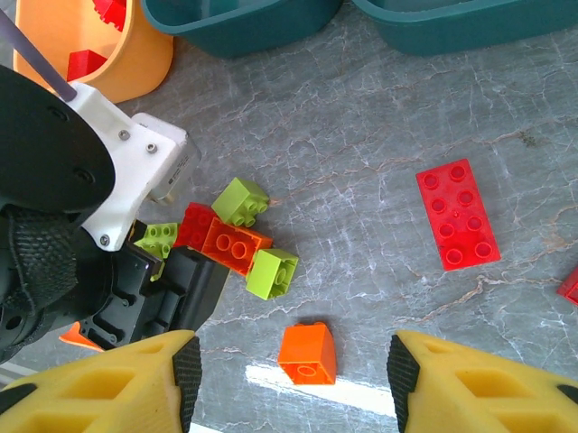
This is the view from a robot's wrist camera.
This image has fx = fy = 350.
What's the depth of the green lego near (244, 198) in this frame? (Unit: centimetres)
About 26.1 cm.
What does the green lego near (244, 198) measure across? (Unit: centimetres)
About 3.9 cm.
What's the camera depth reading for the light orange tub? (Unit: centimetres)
About 39.0 cm.
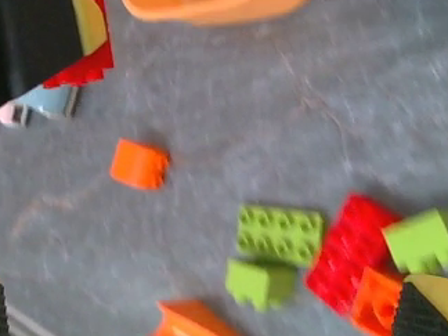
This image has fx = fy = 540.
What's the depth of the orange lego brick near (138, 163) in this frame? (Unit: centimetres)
About 43.0 cm.
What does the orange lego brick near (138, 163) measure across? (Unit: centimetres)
About 4.3 cm.
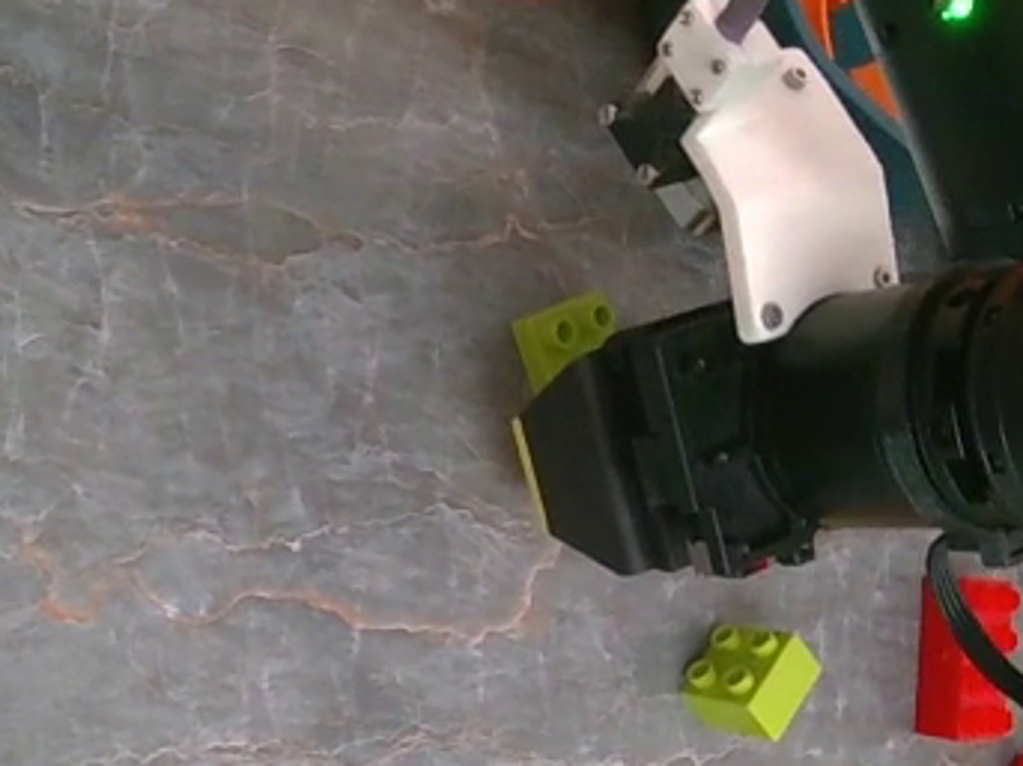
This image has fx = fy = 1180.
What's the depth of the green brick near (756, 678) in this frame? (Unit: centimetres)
About 37.9 cm.
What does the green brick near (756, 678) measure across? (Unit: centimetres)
About 3.4 cm.
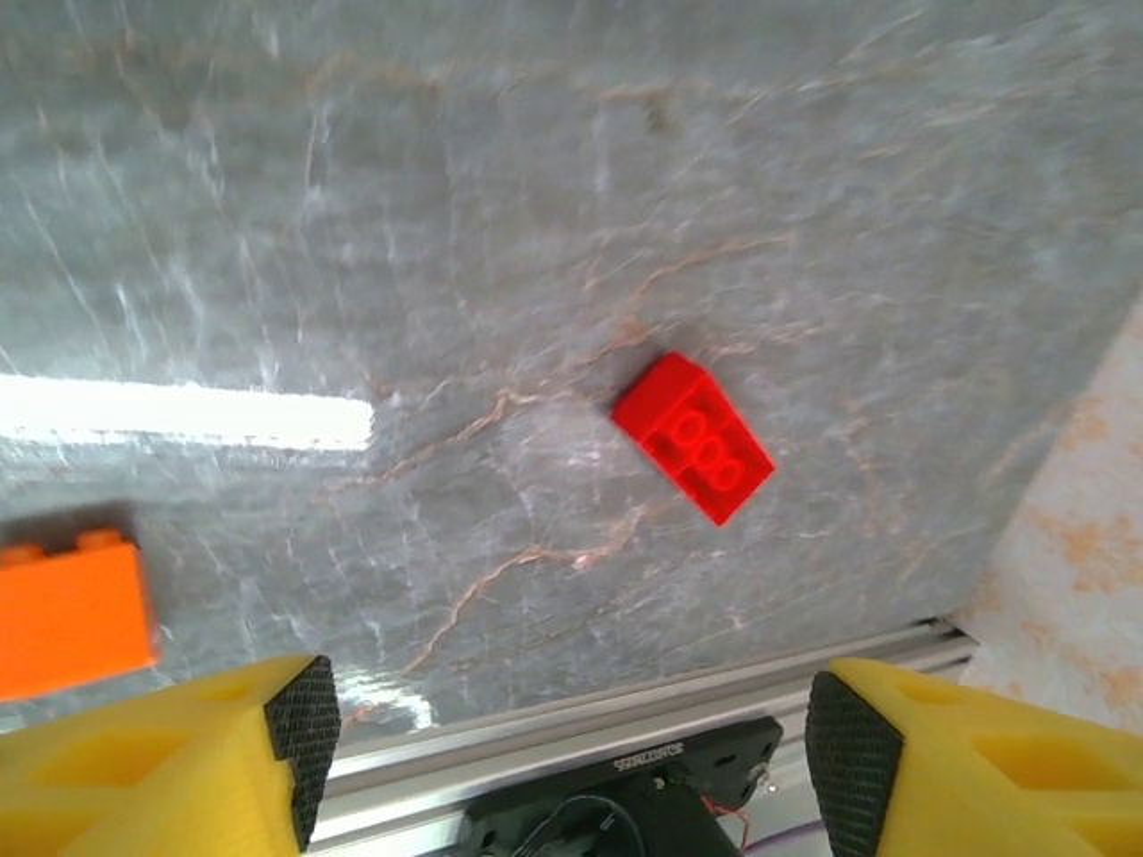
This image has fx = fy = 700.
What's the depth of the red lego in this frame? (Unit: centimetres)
About 22.6 cm.
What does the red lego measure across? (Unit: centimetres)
About 3.1 cm.
